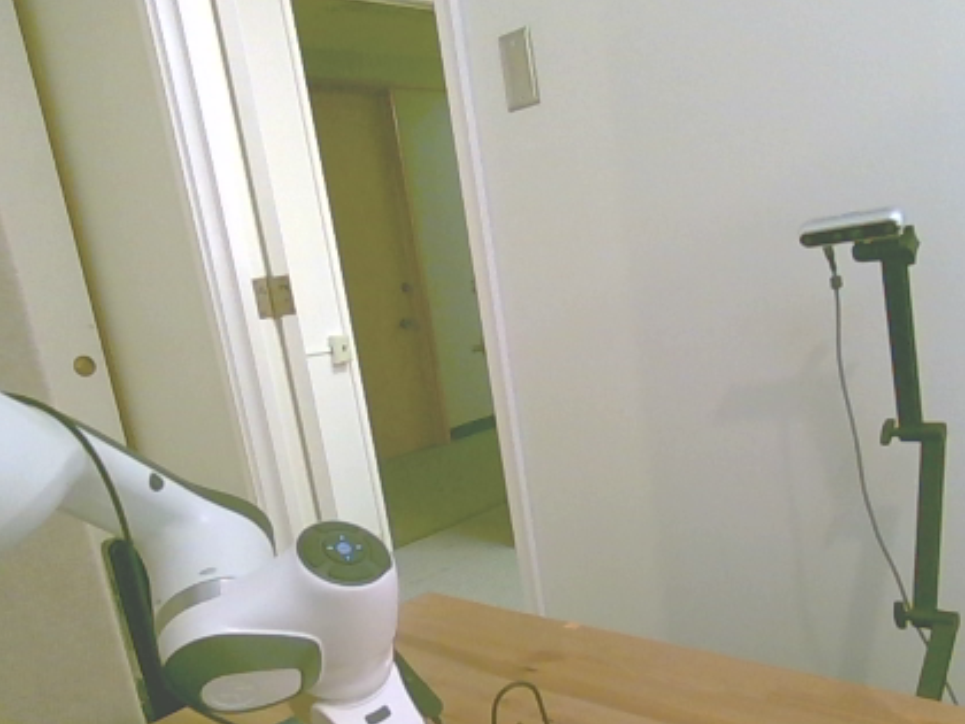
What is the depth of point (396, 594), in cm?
68.7
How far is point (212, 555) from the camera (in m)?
0.676
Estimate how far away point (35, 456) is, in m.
0.509
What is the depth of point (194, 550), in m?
0.679
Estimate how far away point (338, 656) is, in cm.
67.8
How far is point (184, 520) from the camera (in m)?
0.690
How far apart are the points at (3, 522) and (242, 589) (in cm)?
18.0
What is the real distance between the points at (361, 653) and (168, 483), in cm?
19.3
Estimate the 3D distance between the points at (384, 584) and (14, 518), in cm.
24.8
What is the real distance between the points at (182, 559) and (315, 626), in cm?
11.8
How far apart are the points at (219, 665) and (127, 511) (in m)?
0.136
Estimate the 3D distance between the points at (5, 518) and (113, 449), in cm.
14.9
